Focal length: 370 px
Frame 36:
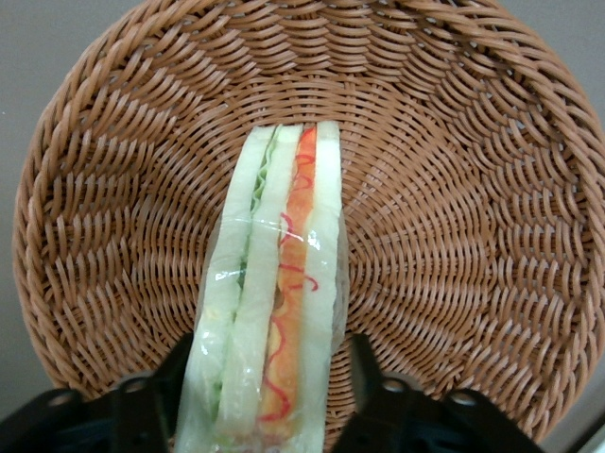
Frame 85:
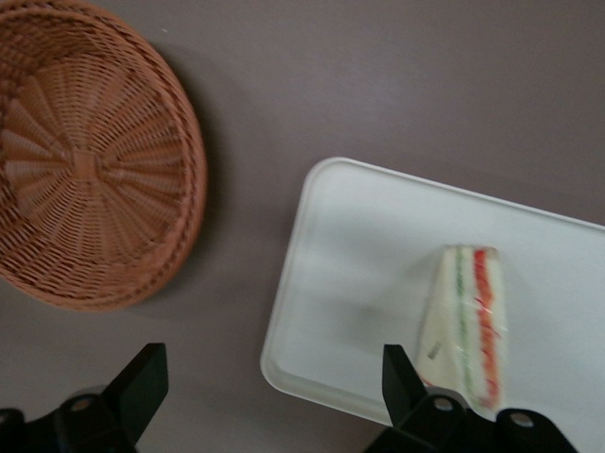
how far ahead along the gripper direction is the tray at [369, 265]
approx. 210 mm
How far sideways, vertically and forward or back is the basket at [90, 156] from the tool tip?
left by 211 mm; up by 93 mm; forward by 237 mm
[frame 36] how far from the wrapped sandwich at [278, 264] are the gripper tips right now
approx. 46 mm
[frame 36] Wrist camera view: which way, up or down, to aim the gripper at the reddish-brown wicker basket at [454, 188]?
up
